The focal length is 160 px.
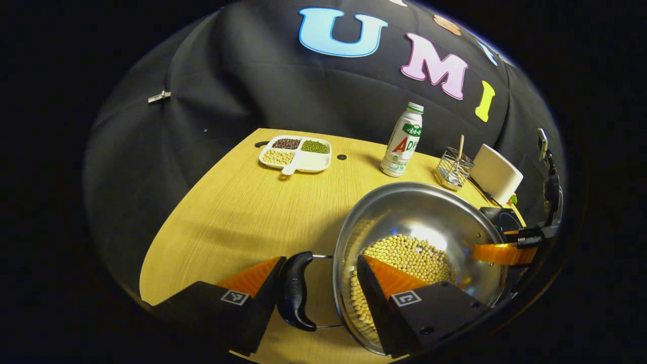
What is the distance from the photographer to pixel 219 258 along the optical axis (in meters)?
0.151

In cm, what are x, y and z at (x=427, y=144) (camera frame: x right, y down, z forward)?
(48.7, -21.3, 61.6)

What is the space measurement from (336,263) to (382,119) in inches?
24.54

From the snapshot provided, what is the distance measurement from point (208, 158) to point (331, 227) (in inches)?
23.86

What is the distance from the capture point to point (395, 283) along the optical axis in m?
0.081

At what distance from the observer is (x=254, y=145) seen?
15.55 inches

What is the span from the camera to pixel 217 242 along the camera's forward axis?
0.167 meters

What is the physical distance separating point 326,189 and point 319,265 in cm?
16.0

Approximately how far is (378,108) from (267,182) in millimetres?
517

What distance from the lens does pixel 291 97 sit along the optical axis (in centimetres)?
47.1

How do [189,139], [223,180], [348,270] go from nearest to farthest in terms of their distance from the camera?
[348,270]
[223,180]
[189,139]

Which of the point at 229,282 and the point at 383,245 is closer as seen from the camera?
the point at 229,282

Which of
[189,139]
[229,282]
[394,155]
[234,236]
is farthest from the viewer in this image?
[189,139]

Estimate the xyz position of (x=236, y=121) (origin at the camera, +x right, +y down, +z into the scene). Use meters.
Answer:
(-0.315, -0.264, 0.489)

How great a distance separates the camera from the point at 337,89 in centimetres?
47.5

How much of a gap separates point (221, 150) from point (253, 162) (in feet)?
1.134

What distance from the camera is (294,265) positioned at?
11.2 cm

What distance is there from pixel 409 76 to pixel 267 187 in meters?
0.672

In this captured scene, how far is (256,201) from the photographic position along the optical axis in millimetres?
242

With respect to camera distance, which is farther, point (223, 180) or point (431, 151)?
point (431, 151)

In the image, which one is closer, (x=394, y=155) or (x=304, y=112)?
(x=394, y=155)

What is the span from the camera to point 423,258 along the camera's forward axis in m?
0.180

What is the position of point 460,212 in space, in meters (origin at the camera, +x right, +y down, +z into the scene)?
(0.225, 0.051, 0.189)
